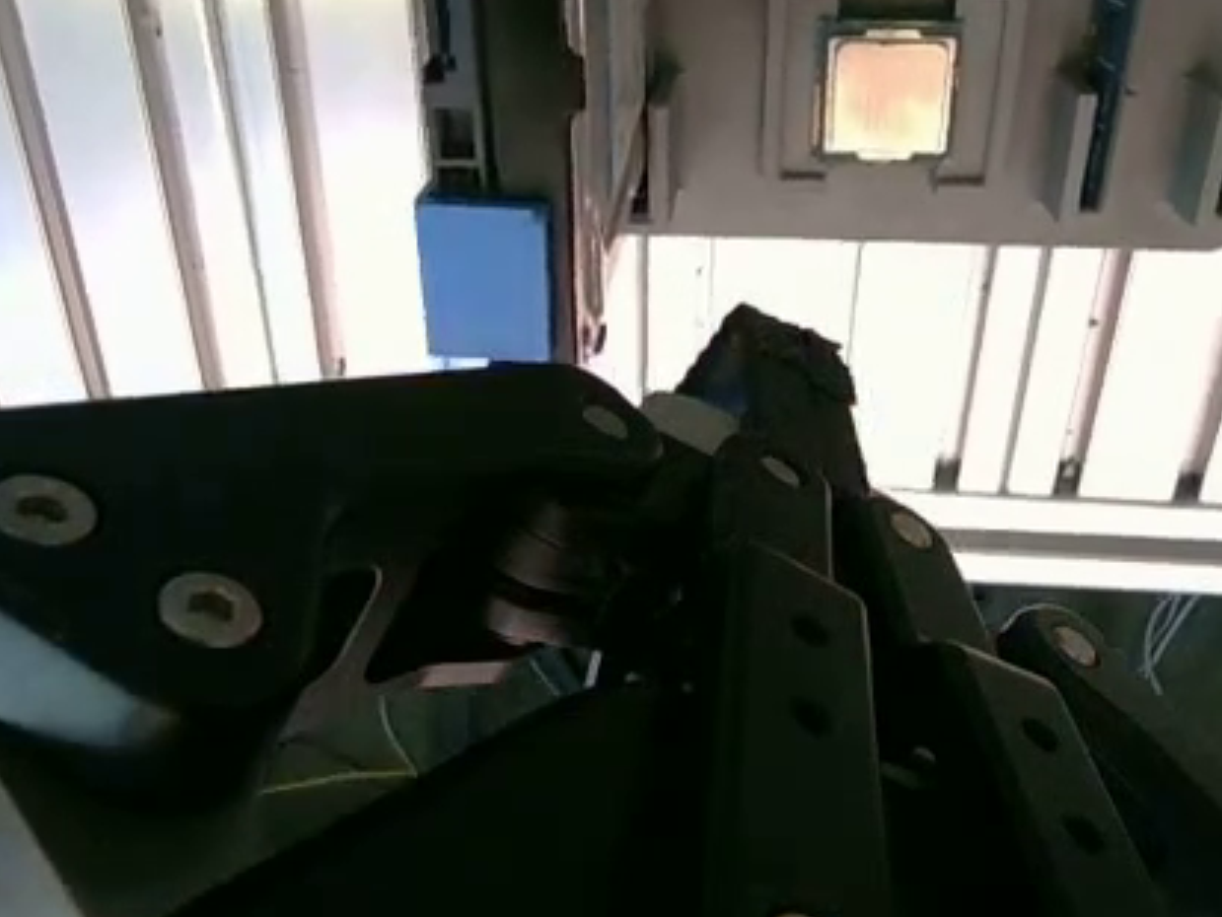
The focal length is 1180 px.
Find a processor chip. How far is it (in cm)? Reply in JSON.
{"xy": [889, 75], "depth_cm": 29.9}
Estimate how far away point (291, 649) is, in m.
0.075
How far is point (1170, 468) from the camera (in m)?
0.380
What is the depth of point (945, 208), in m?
0.328
